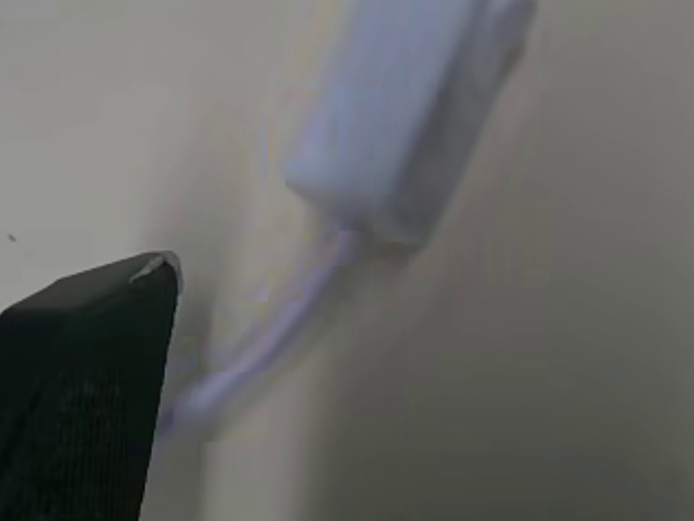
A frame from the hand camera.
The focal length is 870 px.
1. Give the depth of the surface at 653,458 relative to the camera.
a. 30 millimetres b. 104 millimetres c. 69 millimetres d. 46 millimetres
b
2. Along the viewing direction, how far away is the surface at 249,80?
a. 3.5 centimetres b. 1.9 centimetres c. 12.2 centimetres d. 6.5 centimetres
c
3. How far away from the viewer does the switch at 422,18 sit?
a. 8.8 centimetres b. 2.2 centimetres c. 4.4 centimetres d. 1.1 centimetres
a
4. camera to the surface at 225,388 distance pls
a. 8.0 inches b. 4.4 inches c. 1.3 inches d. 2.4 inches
b
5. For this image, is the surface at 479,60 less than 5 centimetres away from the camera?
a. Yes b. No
b
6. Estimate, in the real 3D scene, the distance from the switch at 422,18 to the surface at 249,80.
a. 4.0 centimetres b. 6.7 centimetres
a
